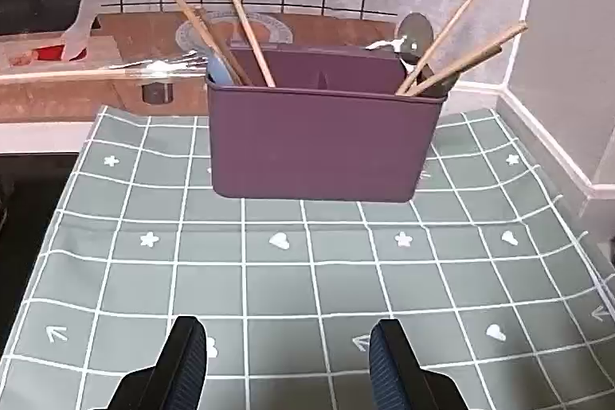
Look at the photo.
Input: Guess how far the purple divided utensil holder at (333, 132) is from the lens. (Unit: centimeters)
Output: The depth is 37.5 cm.
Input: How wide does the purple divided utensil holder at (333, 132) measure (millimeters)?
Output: Best guess: 179 mm.
